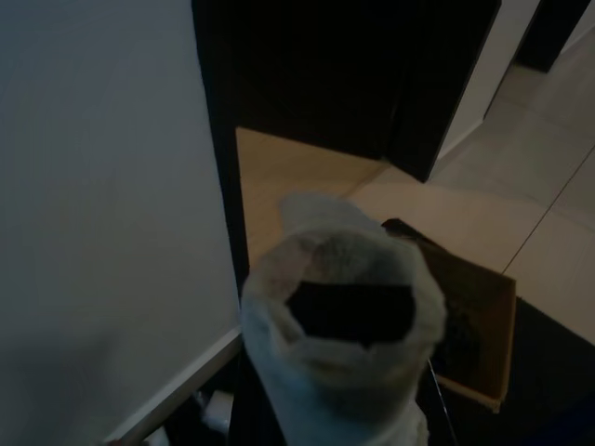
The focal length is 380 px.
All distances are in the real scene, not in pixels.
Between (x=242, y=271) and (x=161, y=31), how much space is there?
38.0cm

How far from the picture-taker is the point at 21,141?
269 mm

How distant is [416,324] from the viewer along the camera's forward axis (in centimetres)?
8.7

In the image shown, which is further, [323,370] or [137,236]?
[137,236]

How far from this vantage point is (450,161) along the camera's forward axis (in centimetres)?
120.7

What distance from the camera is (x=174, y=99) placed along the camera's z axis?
341 mm

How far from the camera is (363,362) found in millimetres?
94

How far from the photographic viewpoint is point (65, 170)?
0.30 metres

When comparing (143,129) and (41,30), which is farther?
(143,129)

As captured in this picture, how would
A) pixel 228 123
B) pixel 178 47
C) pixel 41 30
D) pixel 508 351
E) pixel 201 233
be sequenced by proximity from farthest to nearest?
1. pixel 508 351
2. pixel 201 233
3. pixel 228 123
4. pixel 178 47
5. pixel 41 30

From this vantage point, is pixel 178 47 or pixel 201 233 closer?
pixel 178 47

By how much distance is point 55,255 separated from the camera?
1.121 ft

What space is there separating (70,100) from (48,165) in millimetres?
55

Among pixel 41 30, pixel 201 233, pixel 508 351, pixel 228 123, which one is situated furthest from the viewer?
pixel 508 351

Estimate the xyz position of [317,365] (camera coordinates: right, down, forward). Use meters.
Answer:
(0.004, 0.036, 0.093)

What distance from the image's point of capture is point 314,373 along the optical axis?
9.3cm

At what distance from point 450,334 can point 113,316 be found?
1.921ft

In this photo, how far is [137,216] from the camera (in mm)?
390

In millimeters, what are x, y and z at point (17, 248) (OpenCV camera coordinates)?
(-232, 24, 311)

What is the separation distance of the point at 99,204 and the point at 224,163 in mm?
136

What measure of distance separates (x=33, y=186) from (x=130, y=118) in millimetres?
91

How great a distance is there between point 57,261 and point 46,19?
207 mm

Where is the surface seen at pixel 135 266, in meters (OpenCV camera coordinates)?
(-0.186, 0.052, 0.428)
